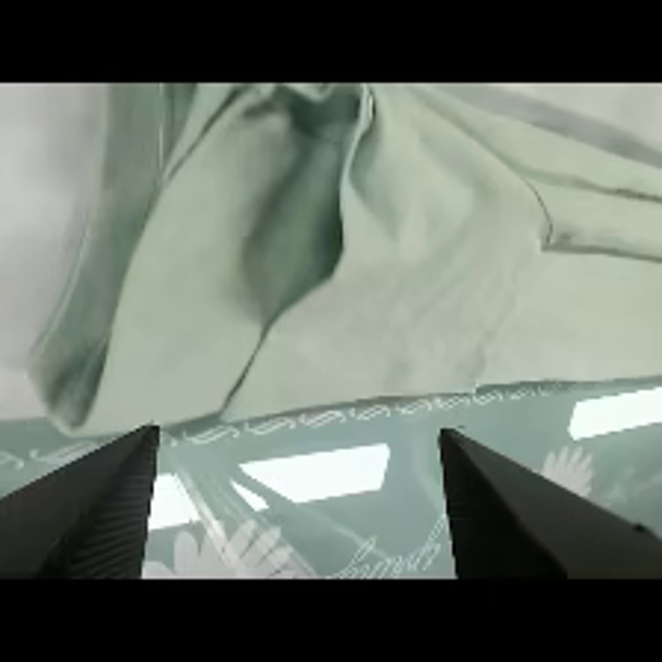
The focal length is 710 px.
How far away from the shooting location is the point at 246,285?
1.046 ft

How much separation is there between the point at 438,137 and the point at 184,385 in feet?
0.57

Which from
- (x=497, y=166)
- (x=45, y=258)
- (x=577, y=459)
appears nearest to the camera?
(x=45, y=258)

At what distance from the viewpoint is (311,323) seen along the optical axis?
1.147 ft

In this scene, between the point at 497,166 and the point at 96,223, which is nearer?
the point at 96,223

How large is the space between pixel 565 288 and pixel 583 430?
0.467 feet

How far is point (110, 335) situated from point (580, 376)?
1.174ft

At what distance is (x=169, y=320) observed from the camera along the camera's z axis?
11.95 inches

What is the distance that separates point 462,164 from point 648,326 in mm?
266

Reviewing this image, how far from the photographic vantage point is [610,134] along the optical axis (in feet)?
1.42

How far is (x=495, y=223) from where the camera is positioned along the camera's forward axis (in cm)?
40.0

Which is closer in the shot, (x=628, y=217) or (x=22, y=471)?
(x=22, y=471)

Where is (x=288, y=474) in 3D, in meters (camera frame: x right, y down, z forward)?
(-0.011, 0.071, 0.383)

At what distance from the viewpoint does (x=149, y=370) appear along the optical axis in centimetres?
30.8

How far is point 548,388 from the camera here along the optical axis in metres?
0.50

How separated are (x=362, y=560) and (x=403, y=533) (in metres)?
0.04

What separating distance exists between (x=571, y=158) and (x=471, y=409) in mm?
164

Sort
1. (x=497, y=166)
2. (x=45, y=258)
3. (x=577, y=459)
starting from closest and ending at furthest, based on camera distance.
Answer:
1. (x=45, y=258)
2. (x=497, y=166)
3. (x=577, y=459)

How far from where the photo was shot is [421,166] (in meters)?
0.35

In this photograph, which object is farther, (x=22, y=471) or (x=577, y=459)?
(x=577, y=459)

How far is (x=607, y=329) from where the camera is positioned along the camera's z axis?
1.676ft

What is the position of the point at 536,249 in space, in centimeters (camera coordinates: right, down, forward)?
(13.8, -5.6, 43.0)

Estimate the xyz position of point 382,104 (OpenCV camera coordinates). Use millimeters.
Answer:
(34, -109, 325)
